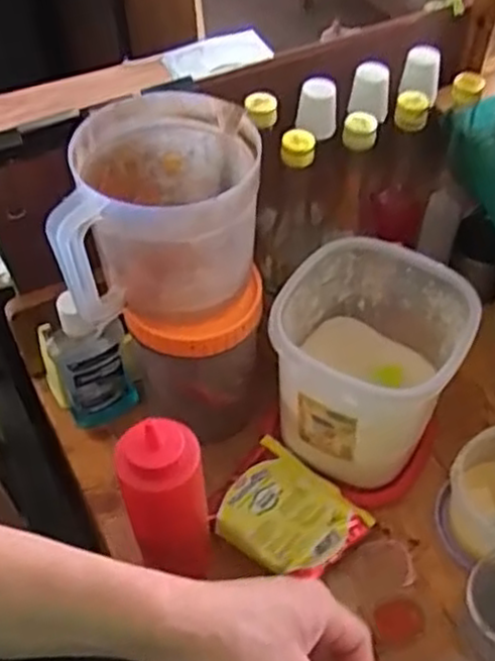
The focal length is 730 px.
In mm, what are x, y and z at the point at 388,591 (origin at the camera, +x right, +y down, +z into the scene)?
(129, 239, 642)

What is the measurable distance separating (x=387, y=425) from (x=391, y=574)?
140 millimetres

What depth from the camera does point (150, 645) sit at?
359 mm

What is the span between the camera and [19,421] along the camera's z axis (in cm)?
188.5

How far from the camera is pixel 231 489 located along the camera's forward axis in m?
0.707

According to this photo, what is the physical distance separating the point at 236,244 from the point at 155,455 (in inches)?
7.29

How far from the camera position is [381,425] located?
25.22 inches

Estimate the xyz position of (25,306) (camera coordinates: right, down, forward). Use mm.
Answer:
(-221, -21, 759)

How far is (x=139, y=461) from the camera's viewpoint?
52.3 centimetres

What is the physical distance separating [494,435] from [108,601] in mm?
427

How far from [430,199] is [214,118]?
0.885 ft

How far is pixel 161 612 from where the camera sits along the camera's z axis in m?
0.358

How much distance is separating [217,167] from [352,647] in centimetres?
42.1

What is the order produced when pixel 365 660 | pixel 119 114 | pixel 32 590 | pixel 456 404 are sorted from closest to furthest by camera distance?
pixel 32 590 → pixel 365 660 → pixel 119 114 → pixel 456 404

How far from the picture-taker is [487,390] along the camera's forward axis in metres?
0.810

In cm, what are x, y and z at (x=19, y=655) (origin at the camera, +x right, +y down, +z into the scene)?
(-11.9, 17.1, 37.6)

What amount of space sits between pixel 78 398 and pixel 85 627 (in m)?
0.395

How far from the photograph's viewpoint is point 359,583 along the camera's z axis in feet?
2.179

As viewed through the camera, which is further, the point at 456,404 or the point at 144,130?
the point at 456,404

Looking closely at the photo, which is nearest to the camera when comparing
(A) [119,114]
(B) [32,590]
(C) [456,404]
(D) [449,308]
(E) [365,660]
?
(B) [32,590]

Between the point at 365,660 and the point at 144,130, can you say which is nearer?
the point at 365,660

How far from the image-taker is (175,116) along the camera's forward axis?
0.630m

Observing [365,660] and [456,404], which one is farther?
[456,404]
